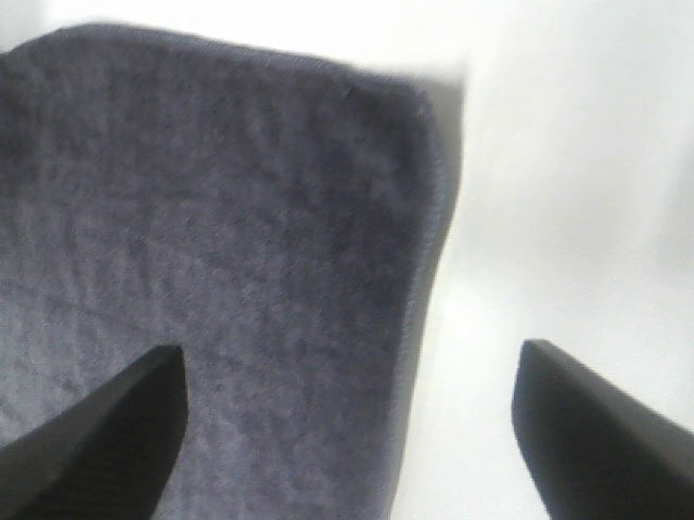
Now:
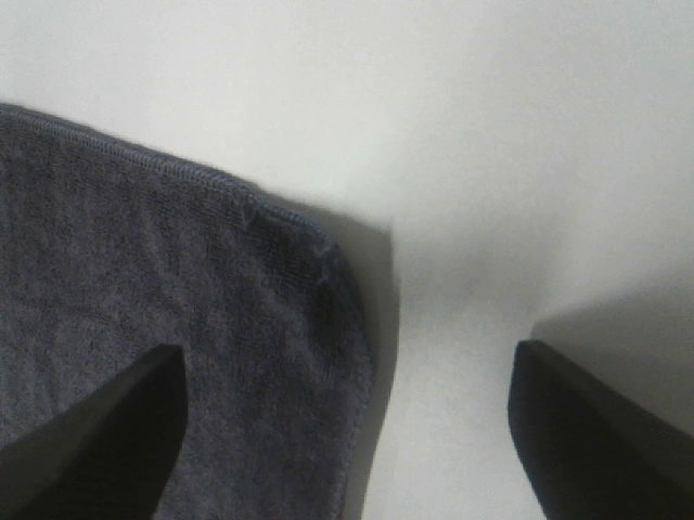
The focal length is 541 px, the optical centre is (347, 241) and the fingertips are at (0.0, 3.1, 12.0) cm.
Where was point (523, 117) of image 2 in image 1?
out of view
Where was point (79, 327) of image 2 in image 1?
[177, 209]
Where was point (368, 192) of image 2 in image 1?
[447, 53]
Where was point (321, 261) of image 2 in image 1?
[407, 113]
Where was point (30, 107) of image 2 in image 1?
[138, 23]
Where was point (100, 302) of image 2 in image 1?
[200, 184]
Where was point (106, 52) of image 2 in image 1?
out of view
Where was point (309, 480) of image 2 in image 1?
[387, 289]
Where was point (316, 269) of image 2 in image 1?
[402, 121]
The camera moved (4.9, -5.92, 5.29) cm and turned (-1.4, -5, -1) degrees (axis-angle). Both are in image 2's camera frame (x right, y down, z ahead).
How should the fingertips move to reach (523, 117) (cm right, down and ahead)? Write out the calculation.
Match in image 1: out of view, so can't triangulate
Depth ~ 11.9 cm
Right of the camera = (x - centre x) * depth / focal length = (523 - 347) * 11.9 / 541 = 3.9 cm
Down from the camera = (y - centre y) * depth / focal length = (117 - 241) * 11.9 / 541 = -2.7 cm
From the fingertips = (right, down, depth) - fingertips = (3.9, -2.7, 11.9) - (0.0, 3.1, 12.0) = (3.9, -5.8, -0.1) cm
Would closing now pinch that exact spot? no
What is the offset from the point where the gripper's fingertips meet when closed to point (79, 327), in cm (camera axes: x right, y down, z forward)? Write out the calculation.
Match in image 1: (177, 209)
Lens distortion: small
Corrected for the turn = (177, 209) rotated by (1.4, 5, 1) degrees = (228, 194)
Shift in x = 228 - 79 = 149 px
Pixels from centre = 228 - 347 = -119 px
Depth = (focal length * move right - pixels from centre * move ahead) / shift = (541 * 4.9 - (-119) * 5.29) / 149 = (2650.9 - (-629.51)) / 149 = 3280.41 / 149 = 22.0 cm
Right of the camera = (x - centre x) * depth / focal length = (79 - 347) * 22.0 / 541 = -10.9 cm
Down from the camera = (y - centre y) * depth / focal length = (327 - 241) * 22.0 / 541 = 3.5 cm
From the fingertips = (right, down, depth) - fingertips = (-10.9, 3.5, 22.0) - (0.0, 3.1, 12.0) = (-10.9, 0.4, 10.0) cm
Would closing now pinch that exact spot? no
